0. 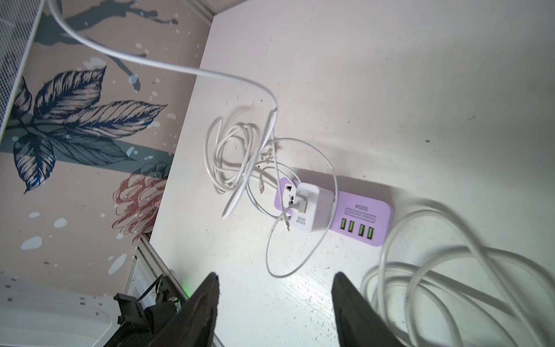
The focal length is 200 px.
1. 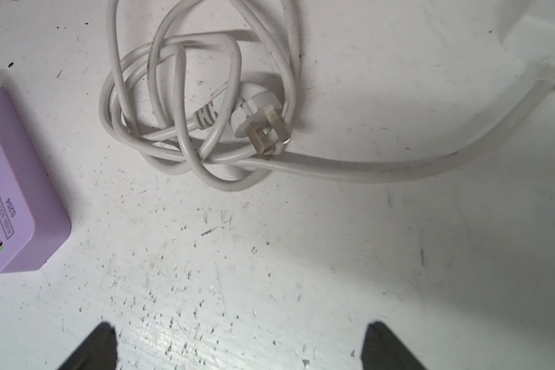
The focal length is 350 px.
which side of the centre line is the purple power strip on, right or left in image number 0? Right.
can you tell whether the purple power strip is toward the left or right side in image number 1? Left.
